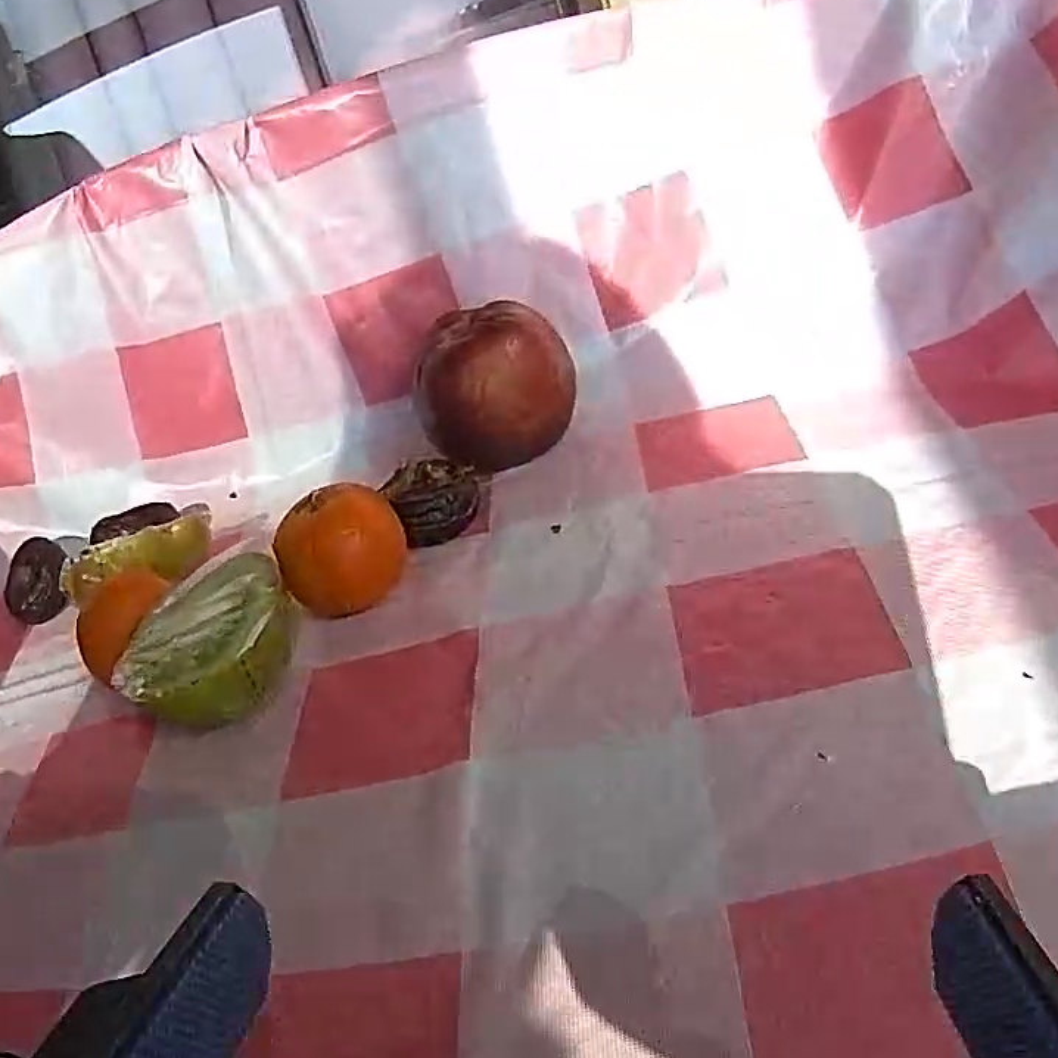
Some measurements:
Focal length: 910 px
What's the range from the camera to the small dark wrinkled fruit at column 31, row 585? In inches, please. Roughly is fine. Around 14 in
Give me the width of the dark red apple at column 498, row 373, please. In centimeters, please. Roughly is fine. Around 6 cm
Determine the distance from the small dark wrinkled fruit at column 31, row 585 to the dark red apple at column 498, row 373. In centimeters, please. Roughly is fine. Around 23 cm
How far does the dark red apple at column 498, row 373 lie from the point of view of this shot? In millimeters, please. Around 317 mm
